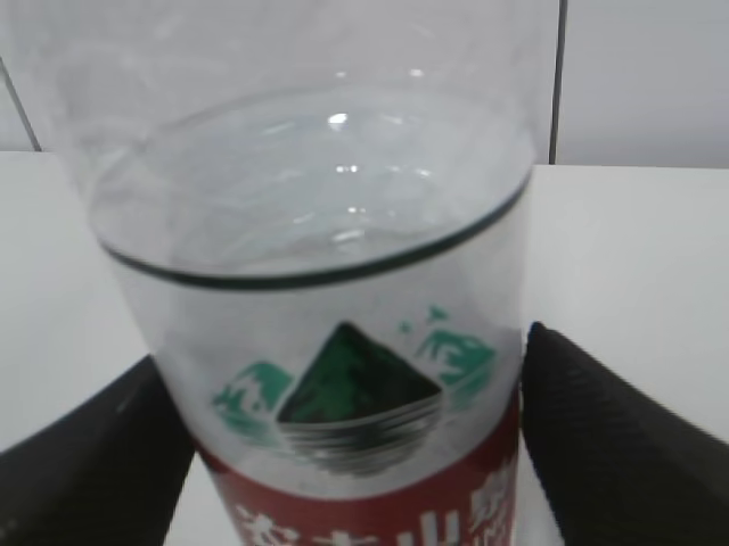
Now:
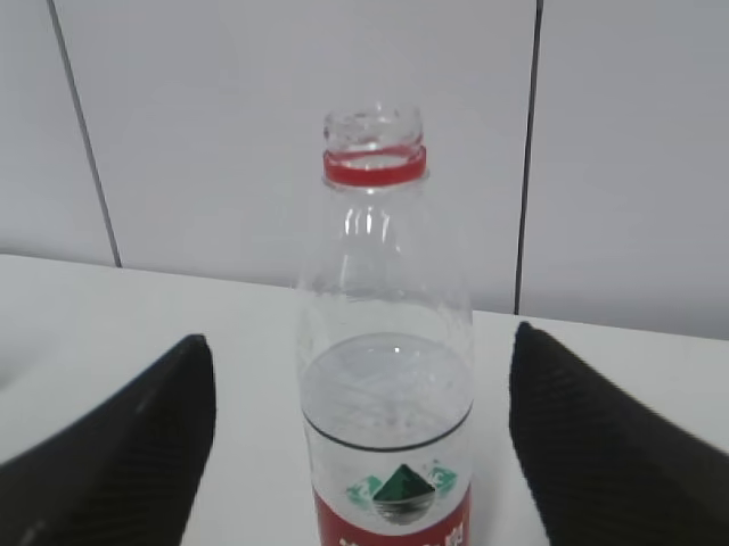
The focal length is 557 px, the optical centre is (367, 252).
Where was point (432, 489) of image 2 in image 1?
[433, 389]
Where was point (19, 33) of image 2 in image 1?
out of view
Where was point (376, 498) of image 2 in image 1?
[286, 418]
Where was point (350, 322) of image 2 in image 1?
out of view
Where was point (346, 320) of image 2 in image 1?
out of view
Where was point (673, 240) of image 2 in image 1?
out of view
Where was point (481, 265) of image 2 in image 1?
[503, 100]
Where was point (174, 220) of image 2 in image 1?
[91, 77]
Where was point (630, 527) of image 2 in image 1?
on the gripper
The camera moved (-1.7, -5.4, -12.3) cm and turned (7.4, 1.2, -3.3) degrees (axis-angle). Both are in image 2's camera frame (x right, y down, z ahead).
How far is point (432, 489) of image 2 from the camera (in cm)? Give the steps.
Same point in image 1: (433, 389)
Lens distortion: small
Without the rotation = (433, 389) rotated by (-7.4, -1.2, 3.3) degrees = (413, 471)
Shift in x = 413 − 432 = -19 px
Pixels from centre = 413 − 367 = 46 px
Depth = (focal length × move right − pixels from centre × move ahead) ÷ shift = (557 × (-1.7) − 46 × (-12.3)) ÷ (-19) = (-946.9 − (-565.8)) ÷ (-19) = -381.1 ÷ (-19) = 20.1 cm
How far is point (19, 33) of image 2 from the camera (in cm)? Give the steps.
Same point in image 1: out of view, so can't triangulate
Depth by eye ≈ 50.1 cm
